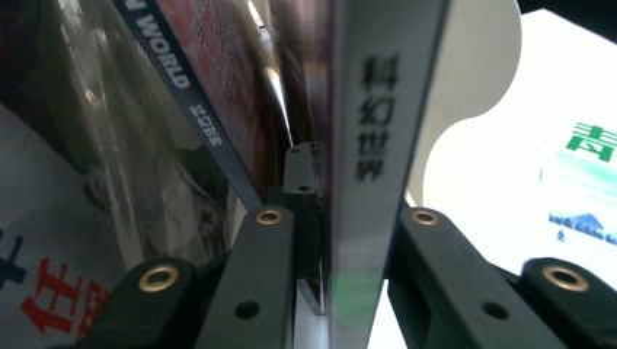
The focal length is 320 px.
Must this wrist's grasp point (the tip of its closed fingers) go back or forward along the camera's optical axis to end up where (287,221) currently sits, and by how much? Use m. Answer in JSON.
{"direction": "back", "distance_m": 0.038}

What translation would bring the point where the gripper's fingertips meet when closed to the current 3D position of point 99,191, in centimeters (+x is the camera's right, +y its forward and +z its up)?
(-8.6, 0.2, 0.0)

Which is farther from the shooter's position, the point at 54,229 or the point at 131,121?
the point at 131,121

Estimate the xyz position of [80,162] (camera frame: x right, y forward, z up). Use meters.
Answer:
(-0.077, 0.106, 0.004)

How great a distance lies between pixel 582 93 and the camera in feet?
1.273

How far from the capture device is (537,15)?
0.521 metres

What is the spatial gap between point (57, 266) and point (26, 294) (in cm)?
1.1

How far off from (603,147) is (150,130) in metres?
0.399

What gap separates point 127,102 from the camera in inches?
6.02

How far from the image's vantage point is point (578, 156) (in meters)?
0.298

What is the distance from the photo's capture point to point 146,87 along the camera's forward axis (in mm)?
178

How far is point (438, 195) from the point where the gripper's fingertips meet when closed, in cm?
20.1

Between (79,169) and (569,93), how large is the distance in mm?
501

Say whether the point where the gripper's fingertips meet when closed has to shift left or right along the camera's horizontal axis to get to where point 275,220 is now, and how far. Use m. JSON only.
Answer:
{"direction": "left", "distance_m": 0.018}

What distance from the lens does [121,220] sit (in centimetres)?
12.4

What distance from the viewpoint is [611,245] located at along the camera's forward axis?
24.0 centimetres

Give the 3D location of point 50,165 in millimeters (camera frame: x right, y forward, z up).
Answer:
(-76, 92, 3)

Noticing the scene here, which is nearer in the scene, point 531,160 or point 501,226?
point 501,226

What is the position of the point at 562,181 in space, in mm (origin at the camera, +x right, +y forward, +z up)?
(229, 279, -7)

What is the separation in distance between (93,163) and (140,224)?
36 mm

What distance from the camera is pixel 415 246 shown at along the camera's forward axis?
0.064 meters

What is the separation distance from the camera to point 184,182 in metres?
0.202

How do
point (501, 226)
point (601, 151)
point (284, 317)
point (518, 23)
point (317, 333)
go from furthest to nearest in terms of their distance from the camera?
point (601, 151), point (501, 226), point (317, 333), point (518, 23), point (284, 317)

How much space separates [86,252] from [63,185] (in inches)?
0.87

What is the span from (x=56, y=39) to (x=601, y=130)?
44.7 cm

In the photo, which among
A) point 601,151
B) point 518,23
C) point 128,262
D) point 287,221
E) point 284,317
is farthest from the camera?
point 601,151

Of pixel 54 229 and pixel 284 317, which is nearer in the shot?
pixel 284 317
